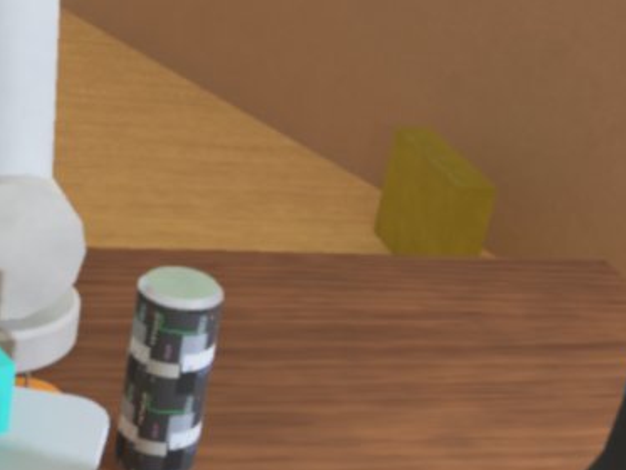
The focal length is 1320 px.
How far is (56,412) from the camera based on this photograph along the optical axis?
74.1cm

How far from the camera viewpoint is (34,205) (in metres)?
0.901

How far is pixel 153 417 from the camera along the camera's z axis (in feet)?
2.718

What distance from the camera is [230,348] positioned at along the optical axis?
1037mm

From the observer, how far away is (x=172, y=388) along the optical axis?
821mm

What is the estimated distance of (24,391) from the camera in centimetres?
75.4

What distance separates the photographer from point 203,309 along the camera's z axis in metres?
0.805

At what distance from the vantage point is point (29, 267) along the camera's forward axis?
36.21 inches
